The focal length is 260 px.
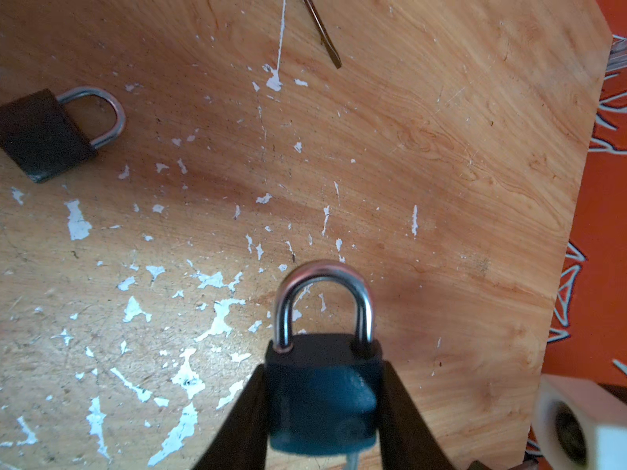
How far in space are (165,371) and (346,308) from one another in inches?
5.48

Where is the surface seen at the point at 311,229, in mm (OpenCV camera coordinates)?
(-1, -4, 210)

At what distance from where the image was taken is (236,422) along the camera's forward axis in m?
0.069

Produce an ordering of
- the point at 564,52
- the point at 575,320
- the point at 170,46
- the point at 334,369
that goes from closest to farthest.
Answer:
the point at 334,369
the point at 170,46
the point at 564,52
the point at 575,320

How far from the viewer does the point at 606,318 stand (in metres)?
0.442

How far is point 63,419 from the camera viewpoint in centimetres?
15.2

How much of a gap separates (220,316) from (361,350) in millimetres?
130

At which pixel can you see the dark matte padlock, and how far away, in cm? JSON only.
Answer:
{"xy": [320, 406], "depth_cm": 8.0}

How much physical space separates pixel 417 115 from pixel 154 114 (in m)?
0.218

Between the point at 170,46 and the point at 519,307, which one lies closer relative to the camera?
the point at 170,46

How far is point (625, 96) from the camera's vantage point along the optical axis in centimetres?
47.1

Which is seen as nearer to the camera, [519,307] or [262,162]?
[262,162]

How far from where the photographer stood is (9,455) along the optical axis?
0.473ft

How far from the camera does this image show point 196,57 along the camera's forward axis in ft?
0.522

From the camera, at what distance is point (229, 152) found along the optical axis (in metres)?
0.175

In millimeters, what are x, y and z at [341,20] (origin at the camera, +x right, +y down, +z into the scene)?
(22, -157, 200)

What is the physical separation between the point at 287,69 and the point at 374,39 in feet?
0.291

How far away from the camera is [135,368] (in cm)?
16.5
